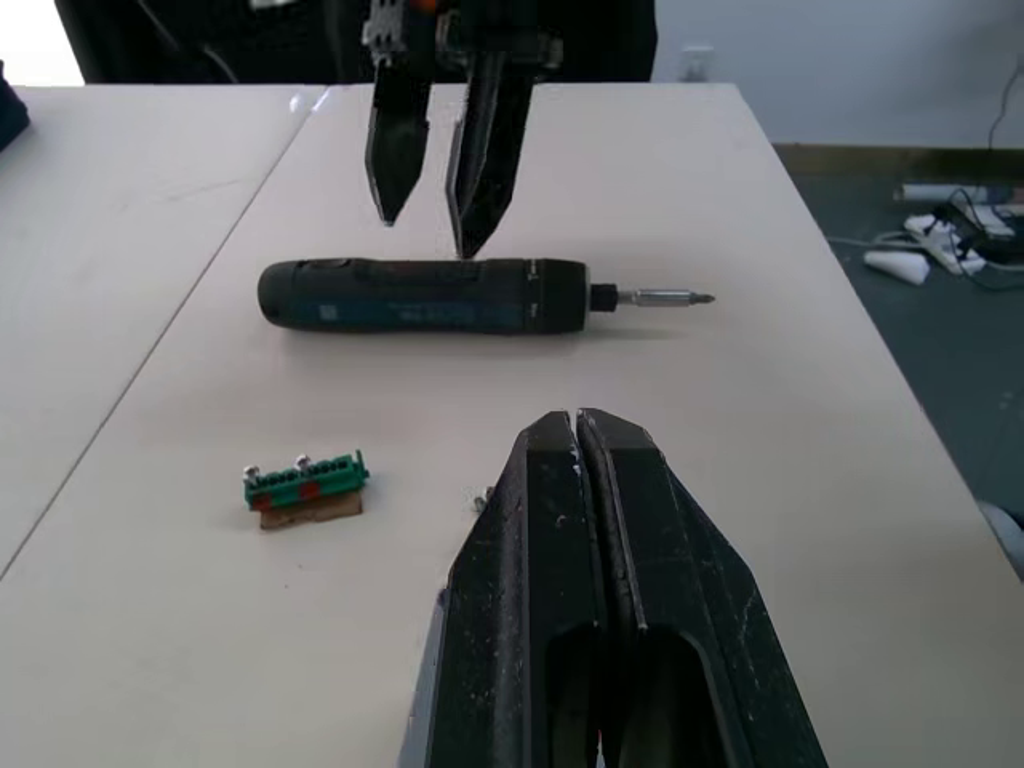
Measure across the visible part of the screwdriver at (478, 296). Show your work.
True size ≈ 24.3 cm
Opposite edges: (259, 296), (712, 296)
Size in the image = 712 - 259 = 453 px
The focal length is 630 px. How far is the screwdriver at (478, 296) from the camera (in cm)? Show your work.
Distance = focal length · true size / size in the image = 630 · 24.3 / 453 = 33.8 cm
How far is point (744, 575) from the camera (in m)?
0.064
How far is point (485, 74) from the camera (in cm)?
22.1
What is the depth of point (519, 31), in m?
0.214
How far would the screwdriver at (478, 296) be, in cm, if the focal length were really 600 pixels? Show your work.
Distance = focal length · true size / size in the image = 600 · 24.3 / 453 = 32.2 cm
